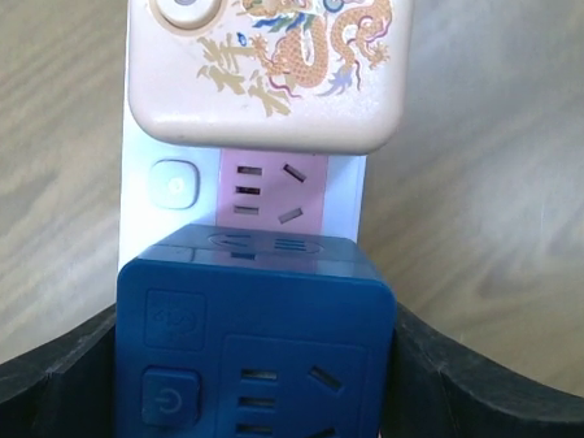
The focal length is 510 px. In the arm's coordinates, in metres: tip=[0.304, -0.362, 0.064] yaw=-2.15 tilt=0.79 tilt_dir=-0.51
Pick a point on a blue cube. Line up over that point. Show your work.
Blue cube: at (247, 369)
Where the gripper would land: (256, 301)
Gap right in the image ≈ 0.002 m
Gap up in the image ≈ -0.006 m
Image right, in the arm's axes = (cos(yaw), sin(yaw)) = (cos(-2.15), sin(-2.15)) = (-0.547, -0.837)
Image up, in the arm's axes = (-sin(yaw), cos(yaw)) = (0.837, -0.547)
Move = gap right × image right + gap up × image up = 0.002 × (-0.547, -0.837) + (-0.006) × (0.837, -0.547) = (-0.006, 0.002) m
New position = tip + move = (0.304, -0.362) + (-0.006, 0.002) = (0.298, -0.360) m
Length of the move = √((-0.006)² + 0.002²) = 0.006 m
Lined up already (within 0.02 m)? 0.006 < 0.02, so yes
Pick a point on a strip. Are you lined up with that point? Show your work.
Strip: at (262, 187)
Where the gripper would land: (256, 301)
Gap right in the image ≈ 0.001 m
Gap up in the image ≈ 0.033 m
Image right, in the arm's axes = (cos(yaw), sin(yaw)) = (cos(-2.15), sin(-2.15)) = (-0.547, -0.837)
Image up, in the arm's axes = (-sin(yaw), cos(yaw)) = (0.837, -0.547)
Move = gap right × image right + gap up × image up = 0.001 × (-0.547, -0.837) + 0.033 × (0.837, -0.547) = (0.027, -0.019) m
New position = tip + move = (0.304, -0.362) + (0.027, -0.019) = (0.331, -0.381) m
Length of the move = √(0.027² + (-0.019)²) = 0.033 m
Lined up (within 0.02 m)? 0.033 ≥ 0.02, so no
